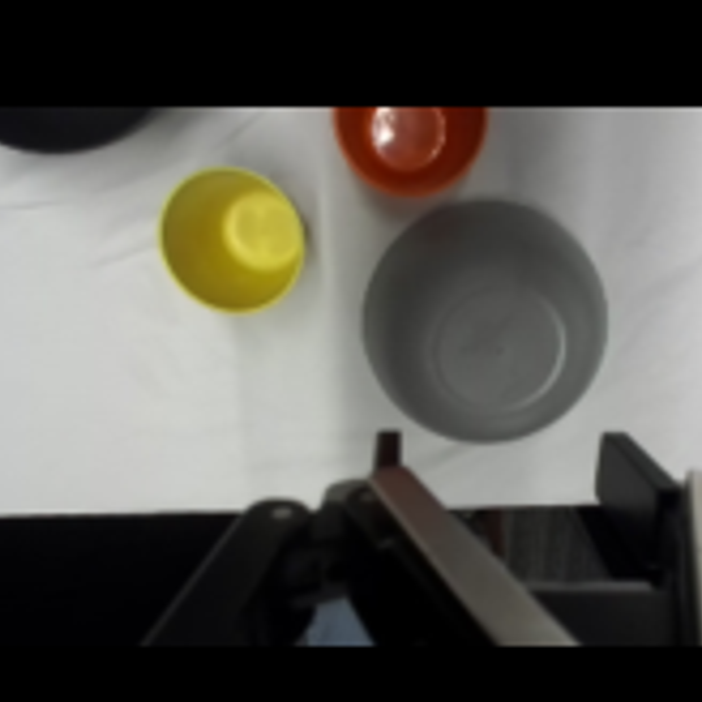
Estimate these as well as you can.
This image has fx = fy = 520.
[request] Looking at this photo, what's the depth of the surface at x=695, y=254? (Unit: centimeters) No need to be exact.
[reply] The surface at x=695, y=254 sits about 36 cm away.
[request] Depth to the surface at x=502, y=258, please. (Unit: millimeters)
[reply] Roughly 314 mm from the viewpoint.
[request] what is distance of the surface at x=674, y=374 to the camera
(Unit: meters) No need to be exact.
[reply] Approximately 0.38 m.
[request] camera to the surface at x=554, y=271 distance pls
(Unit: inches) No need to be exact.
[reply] 12 in, roughly.
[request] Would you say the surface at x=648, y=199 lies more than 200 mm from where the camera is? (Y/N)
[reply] Y
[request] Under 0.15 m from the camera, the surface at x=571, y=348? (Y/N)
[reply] N
